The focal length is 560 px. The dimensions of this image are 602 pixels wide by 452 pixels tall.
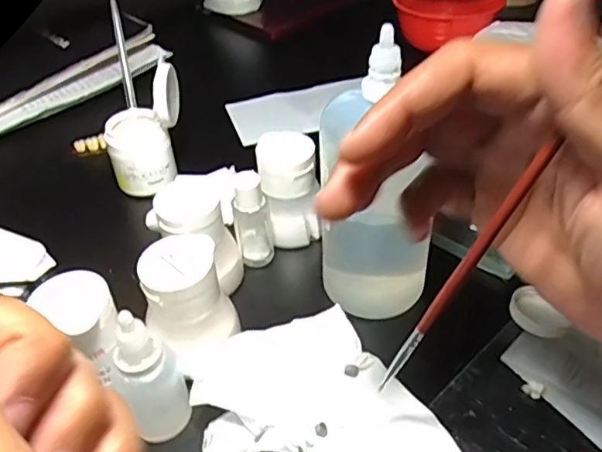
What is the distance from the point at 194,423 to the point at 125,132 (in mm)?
214

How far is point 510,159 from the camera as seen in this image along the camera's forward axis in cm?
19.1

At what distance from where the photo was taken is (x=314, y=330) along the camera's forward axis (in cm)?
28.9

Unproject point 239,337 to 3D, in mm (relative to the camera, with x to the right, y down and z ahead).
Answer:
(-31, 57, 288)

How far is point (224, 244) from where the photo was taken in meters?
0.35

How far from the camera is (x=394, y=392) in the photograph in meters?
0.27

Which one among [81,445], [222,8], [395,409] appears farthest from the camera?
[222,8]

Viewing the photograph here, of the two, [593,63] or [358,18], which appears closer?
[593,63]

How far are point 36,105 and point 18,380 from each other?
0.44 m

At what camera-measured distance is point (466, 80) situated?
0.17 meters

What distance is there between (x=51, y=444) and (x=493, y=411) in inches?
8.24

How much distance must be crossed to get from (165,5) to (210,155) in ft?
0.64

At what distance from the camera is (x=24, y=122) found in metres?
0.49

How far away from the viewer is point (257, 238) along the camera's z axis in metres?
0.35

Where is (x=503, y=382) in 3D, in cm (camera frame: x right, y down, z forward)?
(10.2, 7.9, 28.4)

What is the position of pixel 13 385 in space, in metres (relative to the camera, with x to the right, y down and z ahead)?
(-0.063, 0.035, 0.124)

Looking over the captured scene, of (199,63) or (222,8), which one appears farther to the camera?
(199,63)

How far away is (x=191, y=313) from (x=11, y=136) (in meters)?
0.32

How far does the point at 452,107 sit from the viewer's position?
17.4cm

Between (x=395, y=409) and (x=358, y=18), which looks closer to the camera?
(x=395, y=409)

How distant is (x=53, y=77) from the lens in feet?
1.67

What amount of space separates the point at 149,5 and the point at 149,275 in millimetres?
520

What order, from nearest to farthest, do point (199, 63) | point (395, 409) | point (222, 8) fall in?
1. point (395, 409)
2. point (222, 8)
3. point (199, 63)
